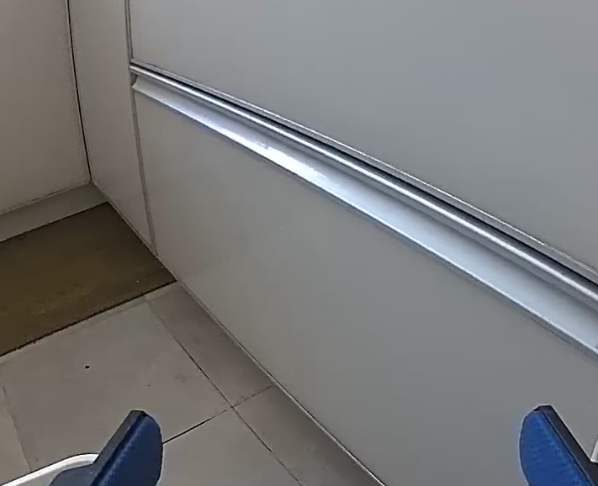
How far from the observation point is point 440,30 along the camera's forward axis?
0.884ft

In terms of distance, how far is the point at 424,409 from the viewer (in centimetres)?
39.0

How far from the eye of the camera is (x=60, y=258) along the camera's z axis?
0.999 meters

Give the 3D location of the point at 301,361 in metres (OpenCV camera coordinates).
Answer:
(0.002, 0.126, 0.541)

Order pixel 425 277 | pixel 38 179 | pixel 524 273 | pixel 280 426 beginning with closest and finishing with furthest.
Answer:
pixel 524 273 → pixel 425 277 → pixel 280 426 → pixel 38 179

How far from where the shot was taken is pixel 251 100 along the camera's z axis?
454 mm

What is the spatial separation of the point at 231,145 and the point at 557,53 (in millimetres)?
348

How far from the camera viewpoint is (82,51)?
893 millimetres

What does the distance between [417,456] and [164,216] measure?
19.89 inches

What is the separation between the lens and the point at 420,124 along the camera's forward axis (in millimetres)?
307

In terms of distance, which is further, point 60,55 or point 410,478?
point 60,55

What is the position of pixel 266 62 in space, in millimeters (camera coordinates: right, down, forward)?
(-29, -151, 418)

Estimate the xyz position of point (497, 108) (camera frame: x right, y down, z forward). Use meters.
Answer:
(0.104, -0.074, 0.257)

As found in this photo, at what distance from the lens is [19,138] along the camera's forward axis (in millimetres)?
966

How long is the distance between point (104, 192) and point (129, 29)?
45.5 centimetres

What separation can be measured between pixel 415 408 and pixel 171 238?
19.09 inches

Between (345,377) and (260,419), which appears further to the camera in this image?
(260,419)

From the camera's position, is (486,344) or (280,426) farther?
(280,426)

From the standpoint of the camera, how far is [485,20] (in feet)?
0.799

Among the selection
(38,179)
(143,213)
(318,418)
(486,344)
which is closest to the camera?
(486,344)

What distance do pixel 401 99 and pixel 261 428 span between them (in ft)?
1.627

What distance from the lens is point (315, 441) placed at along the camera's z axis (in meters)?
0.639

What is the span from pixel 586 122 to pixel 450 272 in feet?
0.450
